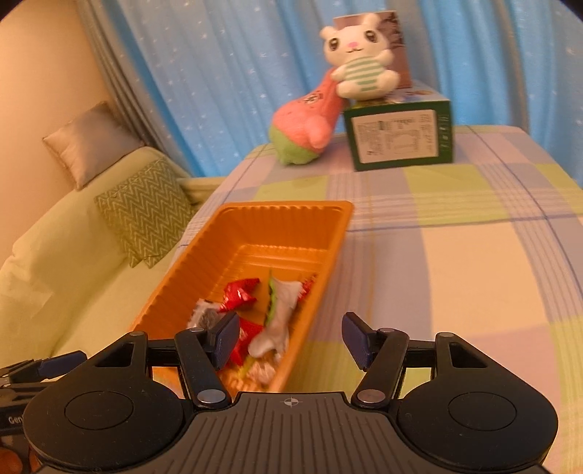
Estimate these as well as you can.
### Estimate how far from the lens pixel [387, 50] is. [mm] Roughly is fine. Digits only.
370

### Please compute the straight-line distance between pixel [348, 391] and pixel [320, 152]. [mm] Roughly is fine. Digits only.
487

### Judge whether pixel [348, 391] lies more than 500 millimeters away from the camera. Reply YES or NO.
NO

